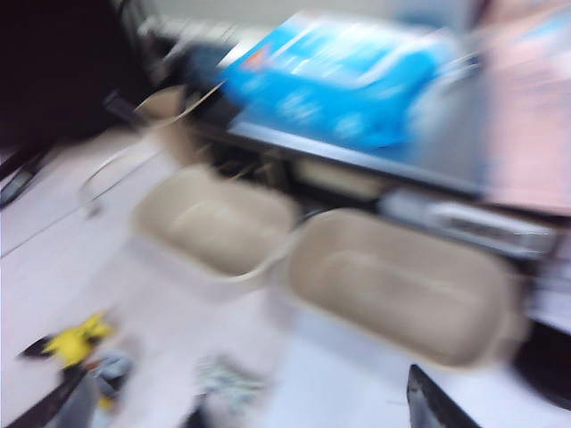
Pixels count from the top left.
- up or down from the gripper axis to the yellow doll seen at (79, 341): down
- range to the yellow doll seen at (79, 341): 37.6cm
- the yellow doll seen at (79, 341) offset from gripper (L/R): 18.9cm to the left
